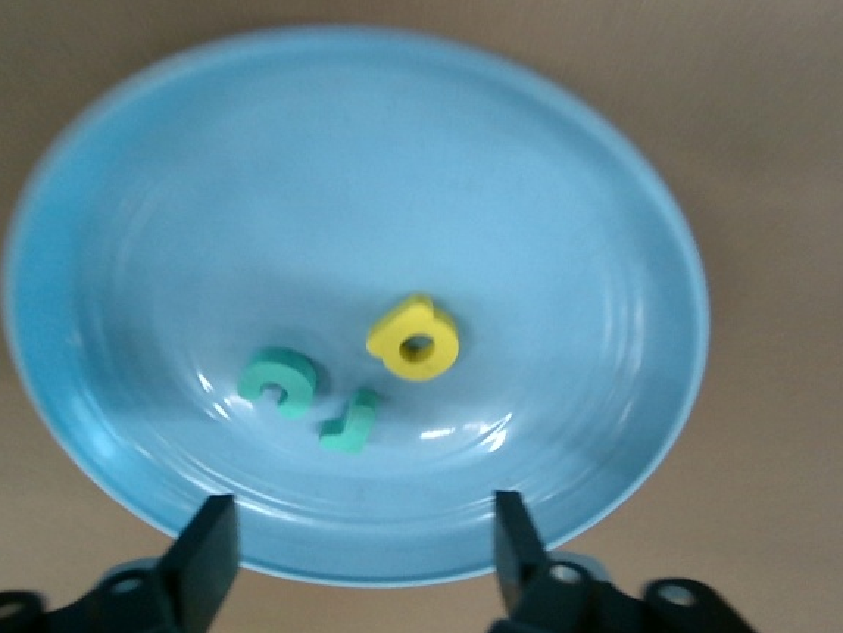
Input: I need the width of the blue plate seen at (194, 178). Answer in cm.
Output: about 18.9 cm
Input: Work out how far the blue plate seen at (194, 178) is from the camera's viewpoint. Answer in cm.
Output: about 15.6 cm
